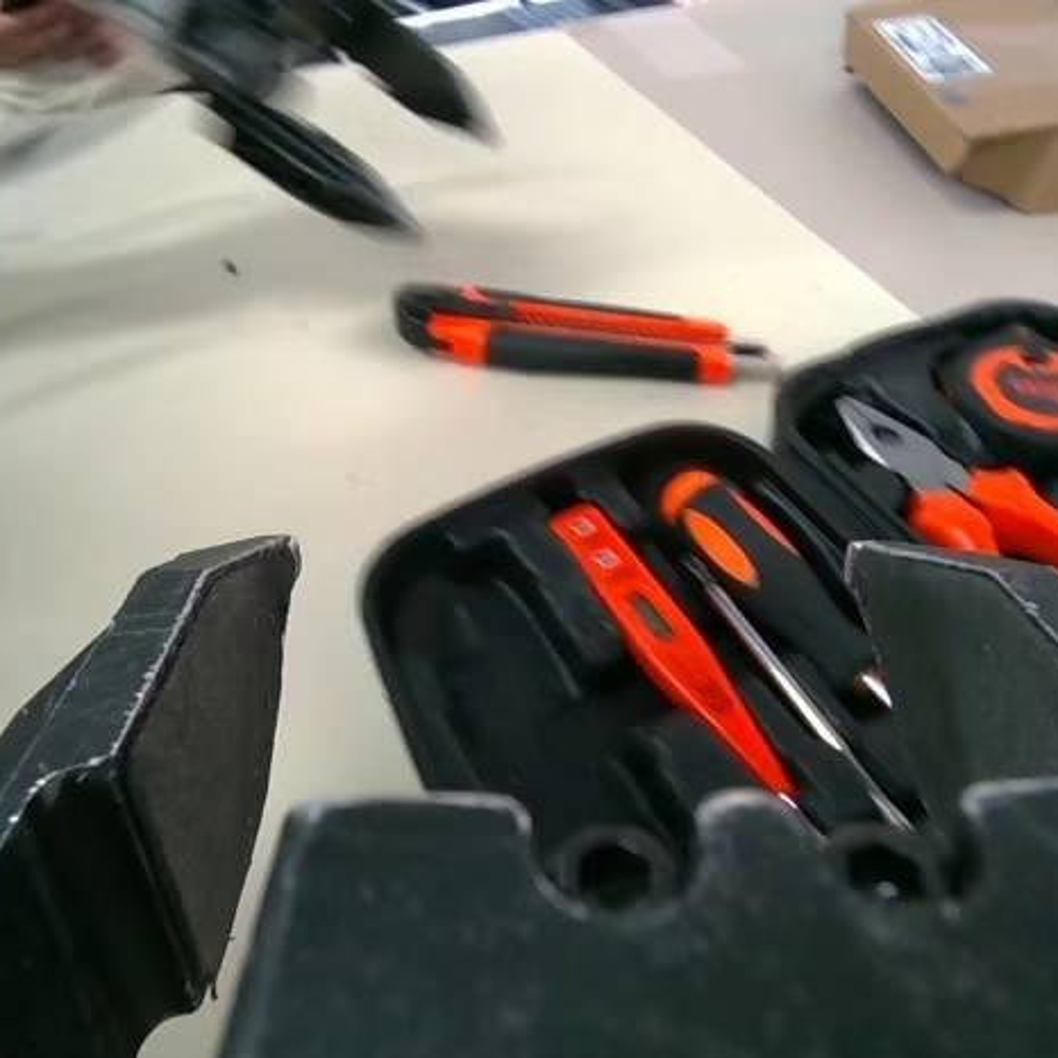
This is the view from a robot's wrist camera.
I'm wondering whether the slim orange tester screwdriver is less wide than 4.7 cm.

yep

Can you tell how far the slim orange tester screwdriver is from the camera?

25.3 cm

